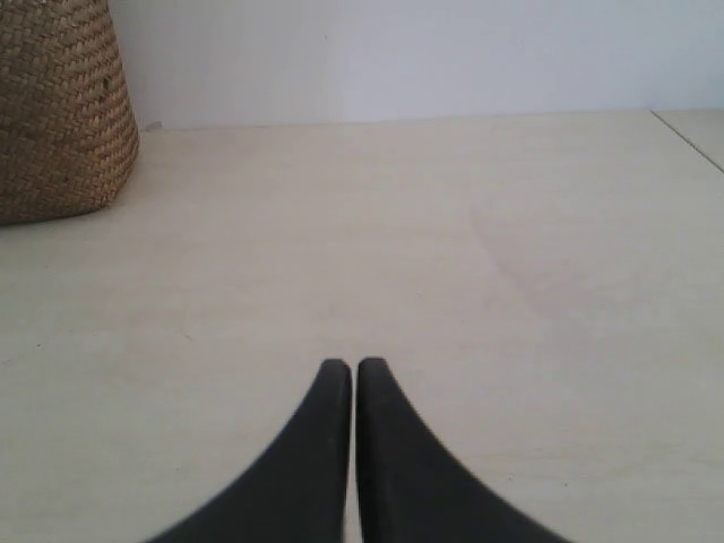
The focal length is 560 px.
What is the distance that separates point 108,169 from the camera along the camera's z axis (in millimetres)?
501

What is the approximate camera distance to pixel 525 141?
597 mm

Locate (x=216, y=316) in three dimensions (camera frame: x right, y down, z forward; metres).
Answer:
(-0.100, 0.050, 0.389)

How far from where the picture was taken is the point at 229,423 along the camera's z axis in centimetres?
31.6

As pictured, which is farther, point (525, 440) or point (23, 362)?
point (23, 362)

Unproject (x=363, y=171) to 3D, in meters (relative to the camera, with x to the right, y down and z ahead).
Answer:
(0.003, -0.074, 0.556)

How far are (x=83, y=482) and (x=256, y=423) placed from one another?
0.091m

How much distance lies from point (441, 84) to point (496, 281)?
307 mm

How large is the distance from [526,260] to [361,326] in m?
0.143

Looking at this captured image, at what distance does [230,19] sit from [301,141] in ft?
0.471

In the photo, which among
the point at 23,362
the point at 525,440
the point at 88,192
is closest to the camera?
the point at 525,440

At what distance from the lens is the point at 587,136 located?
0.601 metres

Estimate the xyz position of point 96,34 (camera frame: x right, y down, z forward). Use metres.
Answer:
(-0.224, -0.179, 0.479)

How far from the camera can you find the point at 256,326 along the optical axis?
380 millimetres

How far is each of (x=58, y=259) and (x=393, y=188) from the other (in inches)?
11.44

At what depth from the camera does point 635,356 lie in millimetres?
346

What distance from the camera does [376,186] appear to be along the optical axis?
1.744ft

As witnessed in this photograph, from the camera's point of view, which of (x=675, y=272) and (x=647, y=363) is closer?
(x=647, y=363)

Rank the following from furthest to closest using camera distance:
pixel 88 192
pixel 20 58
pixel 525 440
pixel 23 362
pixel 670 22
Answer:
pixel 670 22
pixel 88 192
pixel 20 58
pixel 23 362
pixel 525 440

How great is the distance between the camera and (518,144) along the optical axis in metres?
0.592

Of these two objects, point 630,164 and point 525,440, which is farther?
point 630,164

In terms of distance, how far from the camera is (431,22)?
0.591m

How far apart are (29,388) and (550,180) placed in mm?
448
